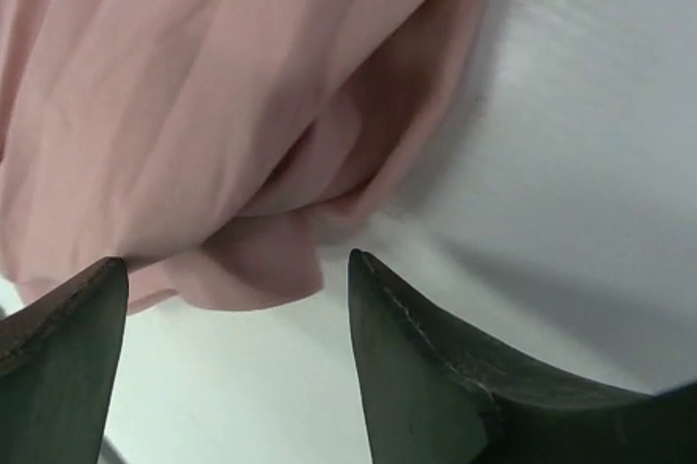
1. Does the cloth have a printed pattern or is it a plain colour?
The cloth is a plain colour with no printed pattern visible.
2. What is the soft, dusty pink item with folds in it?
It is a piece of pink fabric.
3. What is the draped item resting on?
A white surface
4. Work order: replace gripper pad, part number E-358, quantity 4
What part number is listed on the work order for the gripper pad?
E-358
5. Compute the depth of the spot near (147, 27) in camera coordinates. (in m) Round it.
About 0.12m.
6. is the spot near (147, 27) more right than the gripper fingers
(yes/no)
No.
